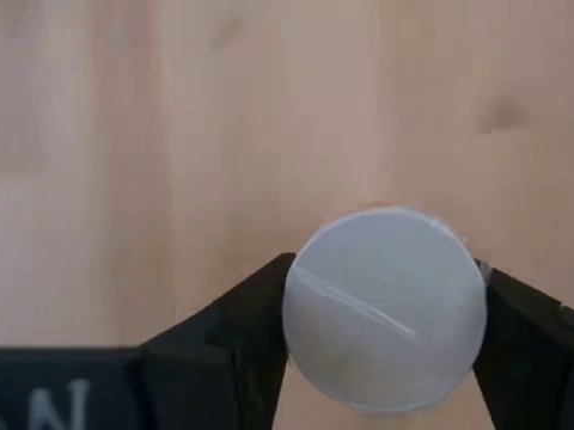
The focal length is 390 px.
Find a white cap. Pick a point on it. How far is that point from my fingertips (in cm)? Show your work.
Where the fingertips would meet: at (373, 278), depth ≈ 10.9 cm
White cap: at (303, 313), depth ≈ 8.1 cm
Ahead = object depth - fingertip depth = 8.1 - 10.9 = -2.8 cm
Right of the fingertips ≈ -1.7 cm
Down from the fingertips ≈ 0.2 cm
Straight-line distance = √(ahead² + right² + down²) = √((-2.8)² + (-1.7)² + 0.2²) = 3.3 cm
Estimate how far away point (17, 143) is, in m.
0.152
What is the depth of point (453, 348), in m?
0.079
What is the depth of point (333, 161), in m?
0.162
